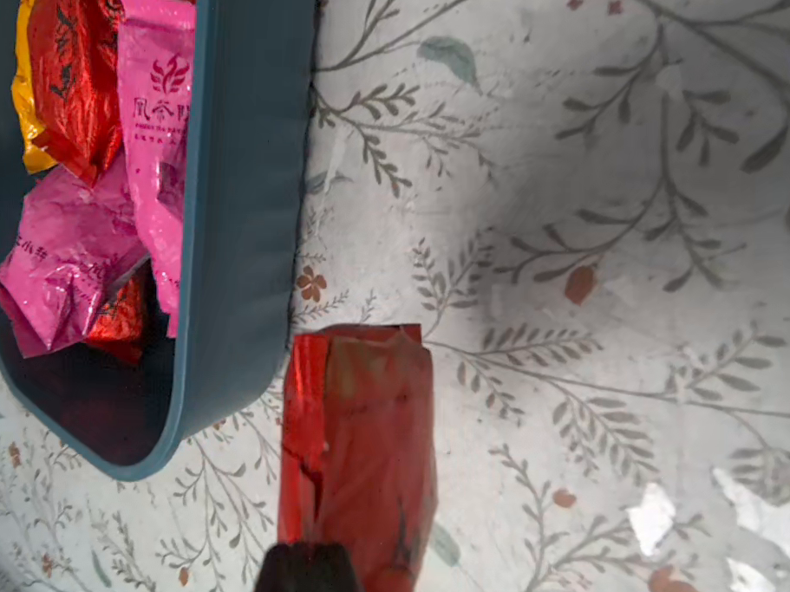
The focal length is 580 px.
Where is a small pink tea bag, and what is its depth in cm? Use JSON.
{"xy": [70, 262], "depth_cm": 22.9}
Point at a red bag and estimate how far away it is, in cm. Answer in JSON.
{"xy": [70, 27], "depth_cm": 22.1}
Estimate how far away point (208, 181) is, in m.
0.184
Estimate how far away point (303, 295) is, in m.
0.243
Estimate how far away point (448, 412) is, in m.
0.201
